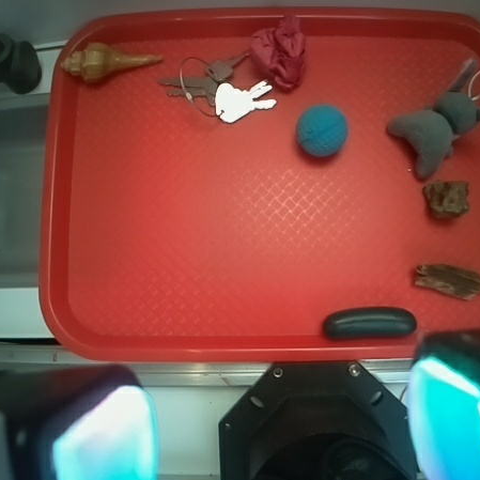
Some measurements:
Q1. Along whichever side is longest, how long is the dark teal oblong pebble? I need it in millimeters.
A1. around 72 mm

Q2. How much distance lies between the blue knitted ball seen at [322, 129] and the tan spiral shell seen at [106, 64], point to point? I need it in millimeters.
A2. around 198 mm

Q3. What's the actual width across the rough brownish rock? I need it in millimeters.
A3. around 33 mm

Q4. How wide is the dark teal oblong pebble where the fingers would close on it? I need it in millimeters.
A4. around 23 mm

